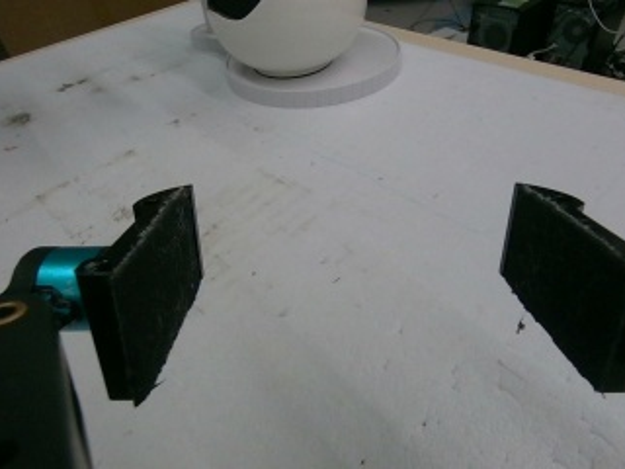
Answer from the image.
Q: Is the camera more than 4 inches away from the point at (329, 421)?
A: yes
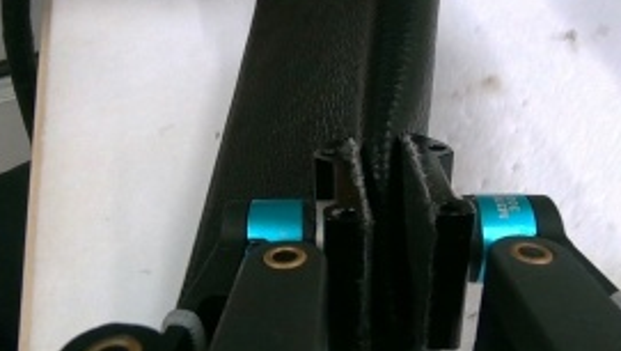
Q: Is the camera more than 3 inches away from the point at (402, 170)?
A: yes
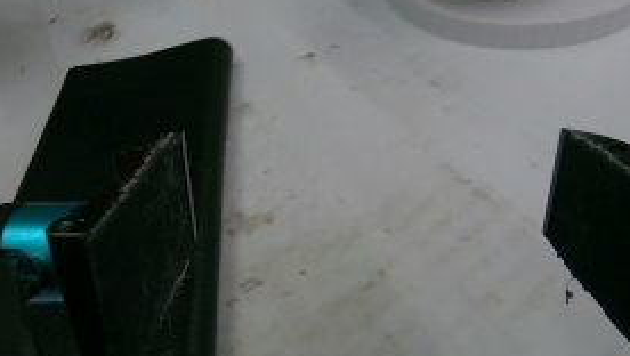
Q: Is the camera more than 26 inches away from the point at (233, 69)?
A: no
